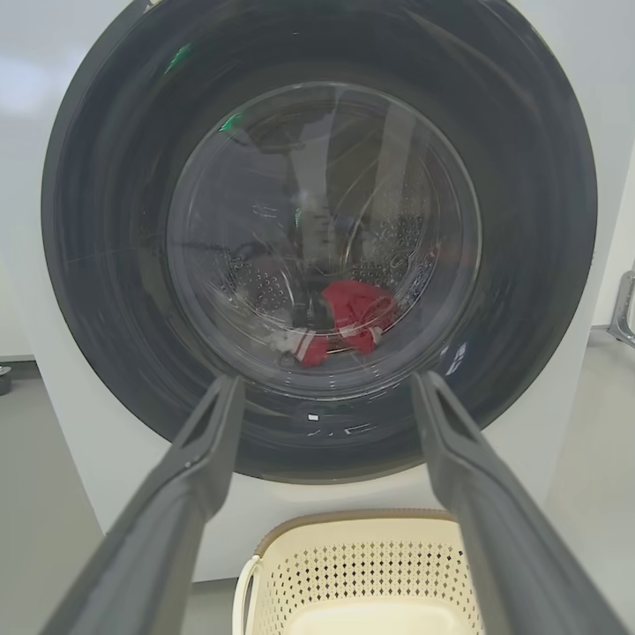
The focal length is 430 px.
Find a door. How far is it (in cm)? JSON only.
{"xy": [108, 265], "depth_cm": 35.0}
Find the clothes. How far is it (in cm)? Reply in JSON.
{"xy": [355, 309], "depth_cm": 49.2}
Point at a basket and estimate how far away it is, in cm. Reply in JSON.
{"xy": [365, 565], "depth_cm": 50.0}
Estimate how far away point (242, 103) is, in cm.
33.0
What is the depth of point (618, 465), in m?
0.739
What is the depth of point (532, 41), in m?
0.290
